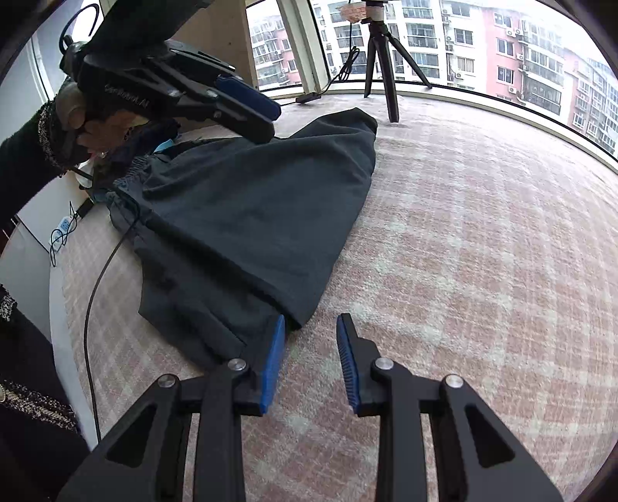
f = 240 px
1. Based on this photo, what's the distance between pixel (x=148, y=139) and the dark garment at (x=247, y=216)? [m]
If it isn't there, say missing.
0.524 meters
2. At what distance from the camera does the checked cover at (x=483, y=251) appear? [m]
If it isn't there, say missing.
0.153 meters
